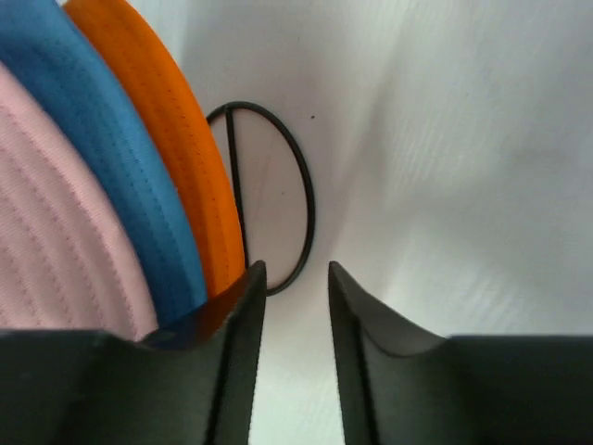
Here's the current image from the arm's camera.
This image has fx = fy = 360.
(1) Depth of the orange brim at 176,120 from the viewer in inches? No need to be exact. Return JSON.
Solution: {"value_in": 5}
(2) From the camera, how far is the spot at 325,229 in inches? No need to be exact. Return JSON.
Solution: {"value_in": 9}
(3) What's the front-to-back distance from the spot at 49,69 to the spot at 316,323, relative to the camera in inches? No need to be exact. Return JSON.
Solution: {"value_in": 5}
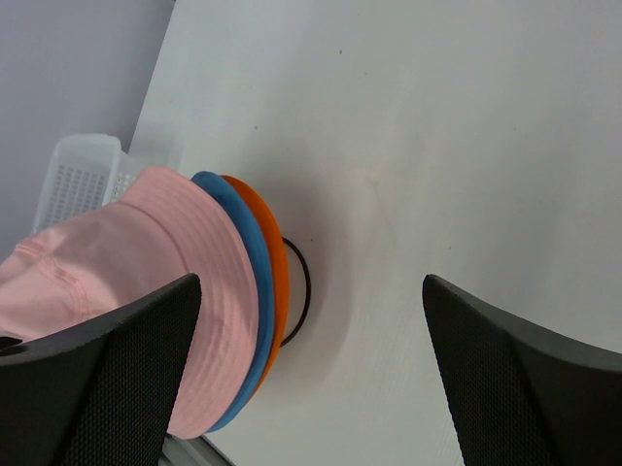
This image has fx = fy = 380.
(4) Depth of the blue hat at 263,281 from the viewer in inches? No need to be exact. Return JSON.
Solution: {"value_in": 13}
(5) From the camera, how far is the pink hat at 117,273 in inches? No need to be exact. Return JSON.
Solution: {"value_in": 10}
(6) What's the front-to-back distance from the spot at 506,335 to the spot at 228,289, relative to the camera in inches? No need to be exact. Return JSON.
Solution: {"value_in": 9}
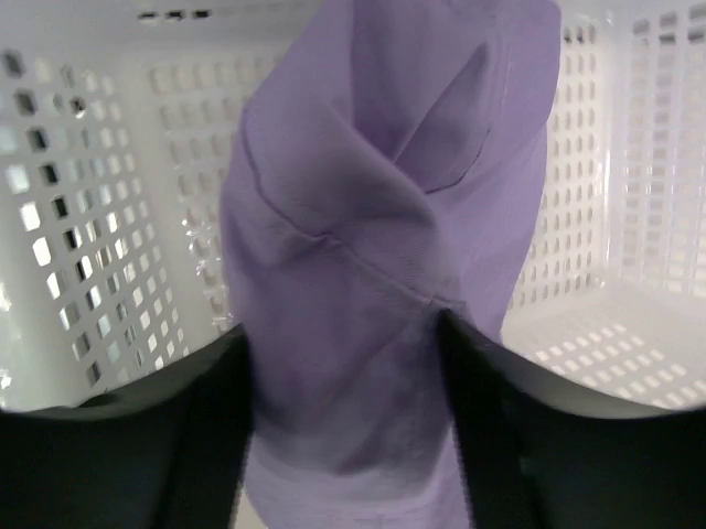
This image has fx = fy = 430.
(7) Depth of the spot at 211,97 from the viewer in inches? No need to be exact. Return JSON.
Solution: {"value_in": 8}
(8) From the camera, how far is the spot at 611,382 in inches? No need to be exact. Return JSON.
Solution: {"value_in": 10}
